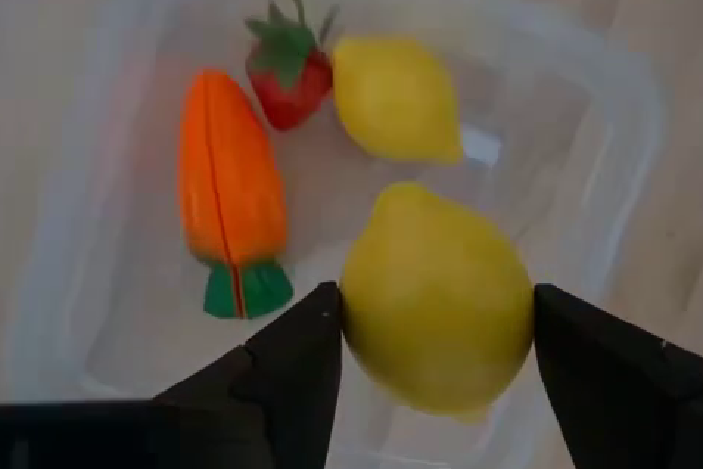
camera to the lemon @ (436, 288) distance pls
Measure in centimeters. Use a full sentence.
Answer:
Along the camera's viewing axis, the lemon @ (436, 288) is 9.3 cm out.
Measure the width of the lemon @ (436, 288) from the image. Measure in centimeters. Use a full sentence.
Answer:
The lemon @ (436, 288) is roughly 4.2 cm across.
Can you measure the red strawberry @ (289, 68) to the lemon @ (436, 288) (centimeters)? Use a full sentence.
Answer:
Measured point to point, the red strawberry @ (289, 68) and the lemon @ (436, 288) are 11.0 cm apart.
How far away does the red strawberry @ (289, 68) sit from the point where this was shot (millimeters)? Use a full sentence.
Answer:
The red strawberry @ (289, 68) lies at roughly 167 mm from the camera.
